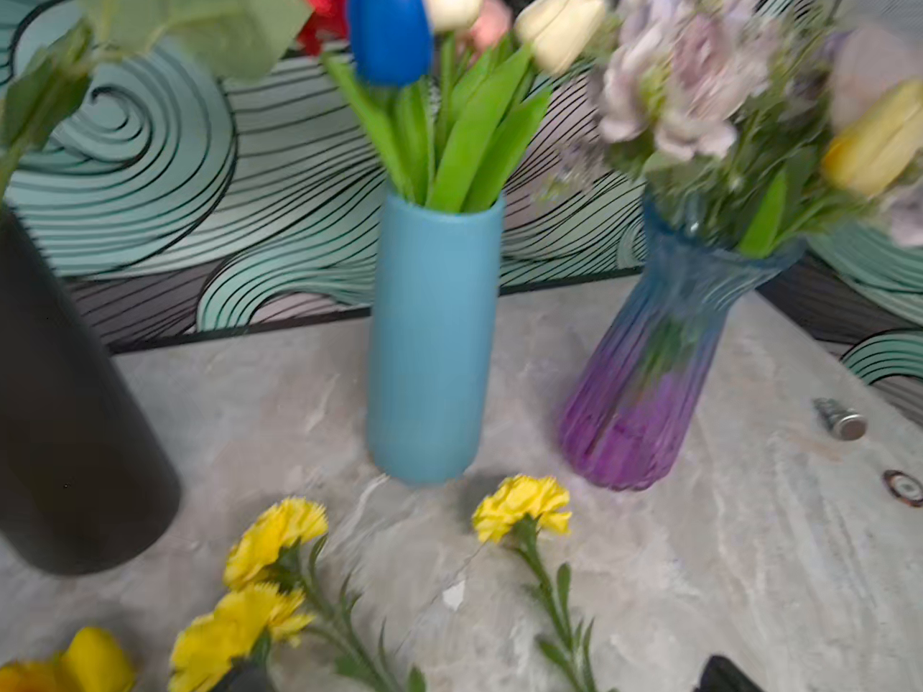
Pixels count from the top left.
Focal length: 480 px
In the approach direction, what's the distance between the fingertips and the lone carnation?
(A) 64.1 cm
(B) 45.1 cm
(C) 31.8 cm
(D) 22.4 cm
D
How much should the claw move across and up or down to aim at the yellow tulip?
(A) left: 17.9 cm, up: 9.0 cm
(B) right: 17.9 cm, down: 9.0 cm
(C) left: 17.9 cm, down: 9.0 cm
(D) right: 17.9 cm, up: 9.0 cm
D
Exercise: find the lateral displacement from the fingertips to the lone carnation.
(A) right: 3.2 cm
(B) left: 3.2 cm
A
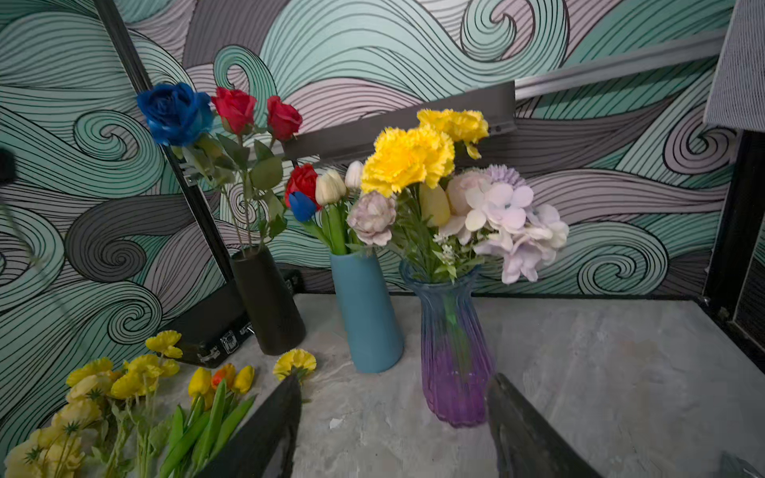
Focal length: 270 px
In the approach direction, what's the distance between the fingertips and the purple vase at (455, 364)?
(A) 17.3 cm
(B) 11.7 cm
A
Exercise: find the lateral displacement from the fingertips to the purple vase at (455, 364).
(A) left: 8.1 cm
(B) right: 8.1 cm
B
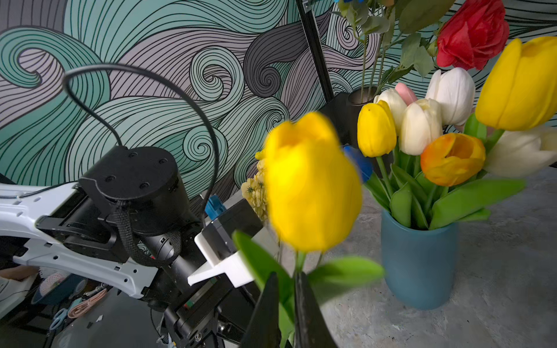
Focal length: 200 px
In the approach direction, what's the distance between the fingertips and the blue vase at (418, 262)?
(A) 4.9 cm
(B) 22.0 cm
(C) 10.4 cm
C
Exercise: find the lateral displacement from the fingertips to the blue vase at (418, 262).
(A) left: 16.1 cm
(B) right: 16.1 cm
B
